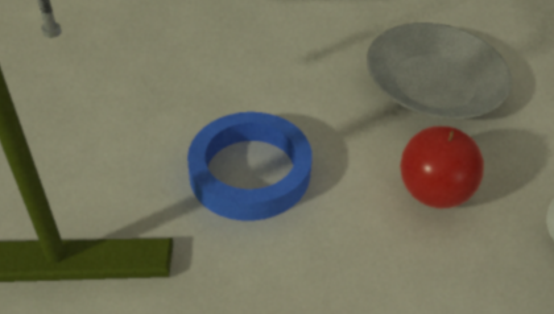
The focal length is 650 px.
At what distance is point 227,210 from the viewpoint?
1.777 ft

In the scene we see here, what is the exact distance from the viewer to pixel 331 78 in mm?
668

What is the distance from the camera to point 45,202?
462 millimetres

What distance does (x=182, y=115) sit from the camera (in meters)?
0.63

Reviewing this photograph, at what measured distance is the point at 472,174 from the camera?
515mm

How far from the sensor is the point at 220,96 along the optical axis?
0.65 metres

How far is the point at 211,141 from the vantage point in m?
0.58

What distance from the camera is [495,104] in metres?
0.61
